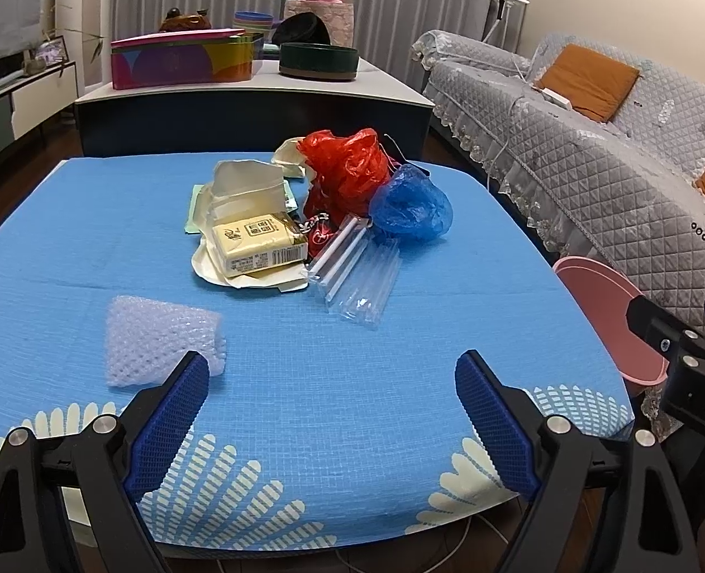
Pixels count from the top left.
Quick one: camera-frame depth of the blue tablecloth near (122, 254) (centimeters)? The camera is 27.7 cm from the blue tablecloth near (122, 254).
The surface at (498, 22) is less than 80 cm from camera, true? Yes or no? no
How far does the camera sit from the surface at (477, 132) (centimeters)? About 120.6 cm.
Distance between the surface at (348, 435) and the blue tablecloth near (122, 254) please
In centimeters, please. I'd say 26.2 cm.
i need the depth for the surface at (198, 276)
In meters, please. Estimated at 0.278 m.
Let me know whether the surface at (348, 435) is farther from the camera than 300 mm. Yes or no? no
